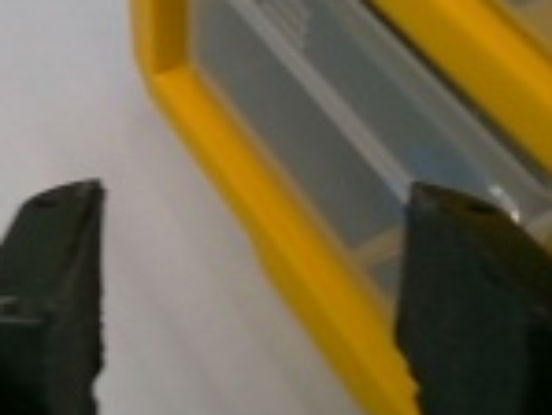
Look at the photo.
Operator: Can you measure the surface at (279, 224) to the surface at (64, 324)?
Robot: around 14.2cm
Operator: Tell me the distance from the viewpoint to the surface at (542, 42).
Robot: around 12.4cm
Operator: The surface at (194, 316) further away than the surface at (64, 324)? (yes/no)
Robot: yes
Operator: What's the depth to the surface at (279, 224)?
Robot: around 21.6cm
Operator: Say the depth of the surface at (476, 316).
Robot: around 8.5cm
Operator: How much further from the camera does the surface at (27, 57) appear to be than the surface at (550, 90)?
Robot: around 14.4cm
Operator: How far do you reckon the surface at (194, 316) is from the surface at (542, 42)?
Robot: around 13.0cm
